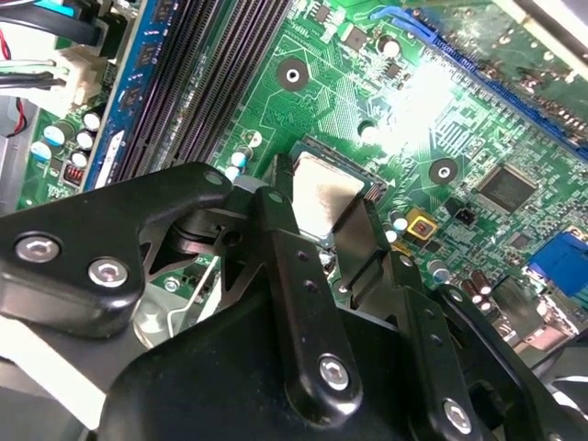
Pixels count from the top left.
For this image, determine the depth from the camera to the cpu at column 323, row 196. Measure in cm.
Approximately 15.4 cm
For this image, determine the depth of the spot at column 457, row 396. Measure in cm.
Approximately 7.3 cm
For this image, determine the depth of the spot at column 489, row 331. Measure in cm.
Approximately 10.9 cm
